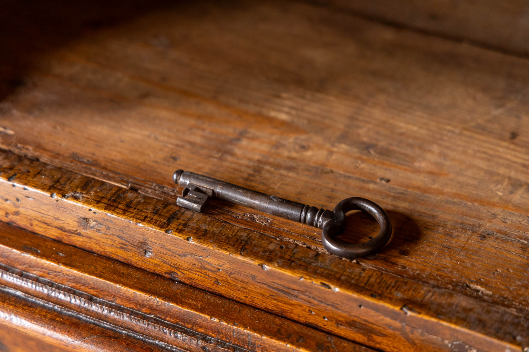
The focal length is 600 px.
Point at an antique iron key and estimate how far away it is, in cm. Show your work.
Pixel: (289, 211)
Opposite edges: (173, 179), (389, 236)
Size in pixels = √((389 − 173)² + (236 − 179)²) = 223 px
Real size ≈ 8.8 cm
Depth = focal length × real size / size in pixels = 600 × 8.8 / 223 = 23.7 cm
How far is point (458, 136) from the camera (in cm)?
29.4
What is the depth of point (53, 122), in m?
0.289
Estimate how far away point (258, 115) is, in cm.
30.6
